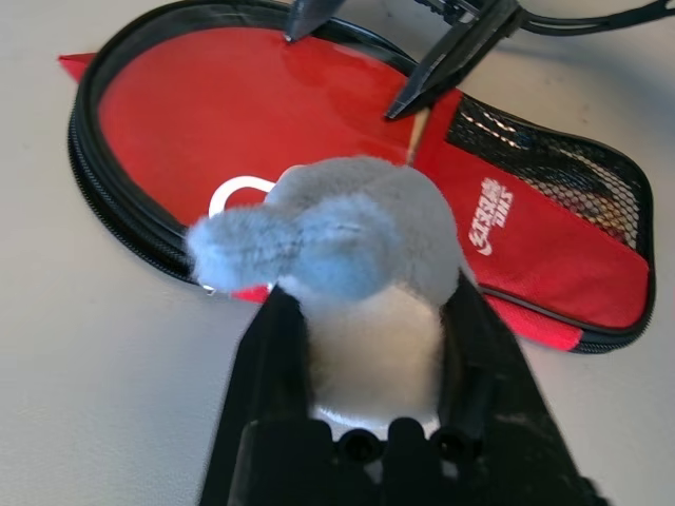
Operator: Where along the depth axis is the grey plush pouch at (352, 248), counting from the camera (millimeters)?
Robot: 88 mm
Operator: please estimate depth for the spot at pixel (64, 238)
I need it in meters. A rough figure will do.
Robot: 0.17 m
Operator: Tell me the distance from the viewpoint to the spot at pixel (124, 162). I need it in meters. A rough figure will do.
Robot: 0.18 m
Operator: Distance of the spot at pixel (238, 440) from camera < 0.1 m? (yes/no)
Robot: yes
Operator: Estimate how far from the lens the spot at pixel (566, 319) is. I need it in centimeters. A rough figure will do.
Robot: 18 cm
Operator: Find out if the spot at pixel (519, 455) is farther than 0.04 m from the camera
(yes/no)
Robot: yes
